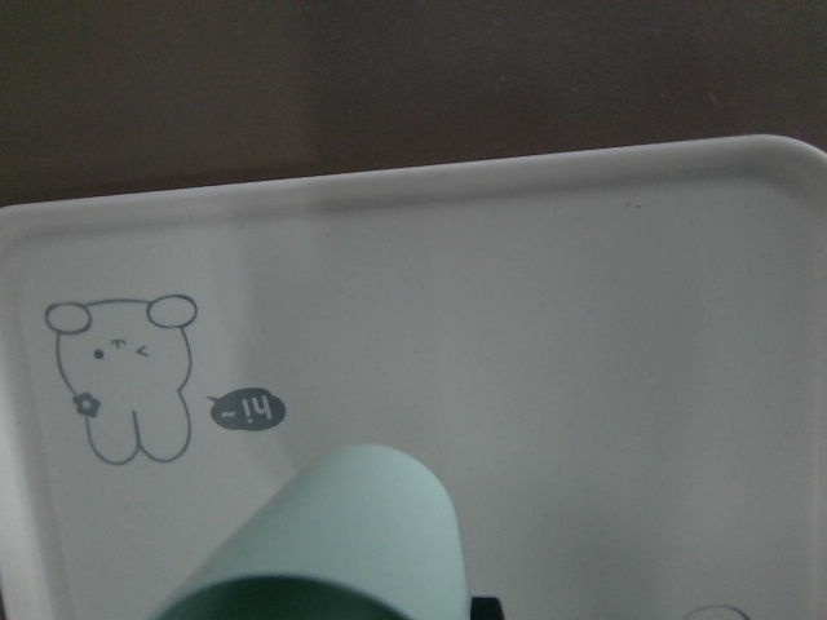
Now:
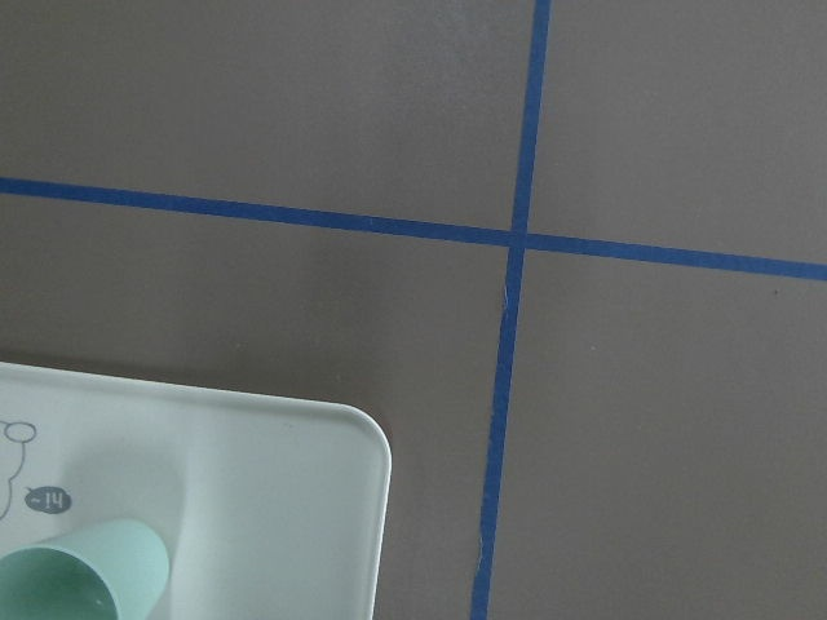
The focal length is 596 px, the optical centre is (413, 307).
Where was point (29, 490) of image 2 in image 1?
[213, 400]
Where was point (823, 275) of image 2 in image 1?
out of view
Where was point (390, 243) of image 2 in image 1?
out of view
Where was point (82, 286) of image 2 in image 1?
[196, 35]
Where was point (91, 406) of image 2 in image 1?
[272, 245]
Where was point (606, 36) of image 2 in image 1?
out of view
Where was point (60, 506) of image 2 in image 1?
[269, 417]
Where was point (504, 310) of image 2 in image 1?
out of view
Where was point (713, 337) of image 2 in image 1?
out of view
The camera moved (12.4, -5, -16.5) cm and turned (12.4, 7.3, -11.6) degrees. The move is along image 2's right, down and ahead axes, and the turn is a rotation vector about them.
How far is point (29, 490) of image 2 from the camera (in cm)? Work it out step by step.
In image 1: (213, 400)
Lens distortion: small
Without the rotation = (213, 400) rotated by (-12.4, -7.3, 11.6) degrees = (80, 491)
Shift in x = 80 - 29 = 51 px
Pixels from centre = 80 - 413 = -333 px
Depth = (focal length * move right - pixels from centre * move ahead) / shift = (596 * 12.4 - (-333) * (-16.5)) / 51 = (7390.4 - 5494.5) / 51 = 1895.9 / 51 = 37.2 cm
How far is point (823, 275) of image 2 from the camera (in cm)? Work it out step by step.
In image 1: out of view, so can't triangulate
Depth ~ 37.7 cm
